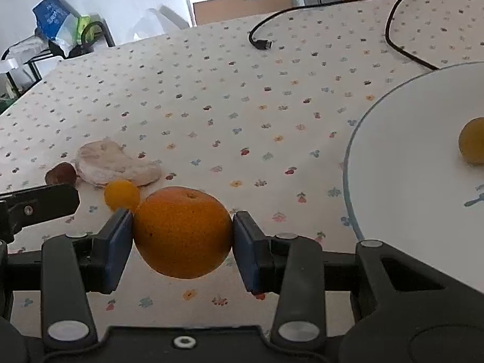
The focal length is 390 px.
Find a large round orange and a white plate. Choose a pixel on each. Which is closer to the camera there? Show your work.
Large round orange: at (180, 226), depth ≈ 12.0 cm
White plate: at (411, 190), depth ≈ 18.3 cm
Depths: 12.0 < 18.3
Closer: large round orange
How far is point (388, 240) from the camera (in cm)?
14.9
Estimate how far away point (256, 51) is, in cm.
42.4
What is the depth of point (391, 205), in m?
0.171
